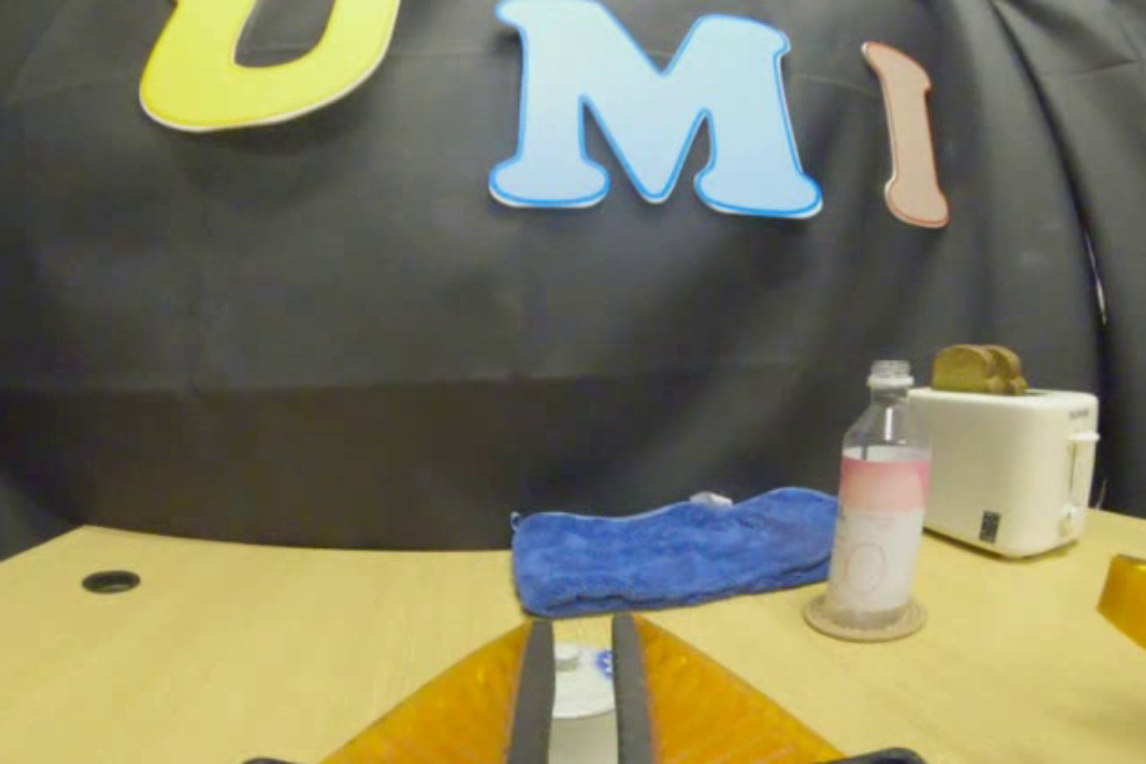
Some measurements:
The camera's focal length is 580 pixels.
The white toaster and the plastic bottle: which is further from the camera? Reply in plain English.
That's the white toaster.
